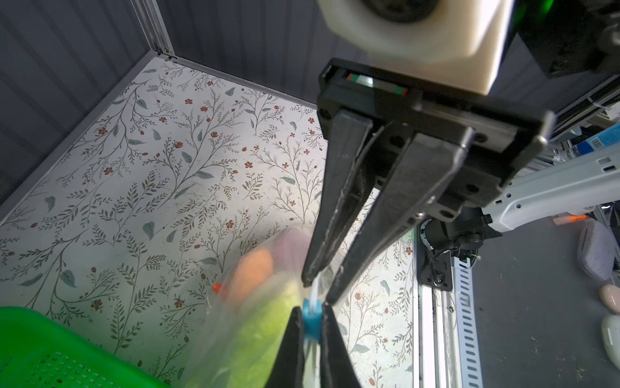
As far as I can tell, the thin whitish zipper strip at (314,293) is 9.5 centimeters from the camera.
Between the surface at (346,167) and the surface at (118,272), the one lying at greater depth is the surface at (118,272).
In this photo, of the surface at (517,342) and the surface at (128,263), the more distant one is the surface at (517,342).
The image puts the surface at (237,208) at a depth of 42.7 centimeters.
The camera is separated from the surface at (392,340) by 38.0 centimeters.
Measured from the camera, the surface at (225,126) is 50.0 centimeters away.
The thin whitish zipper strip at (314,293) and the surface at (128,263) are 40.1 centimeters apart.
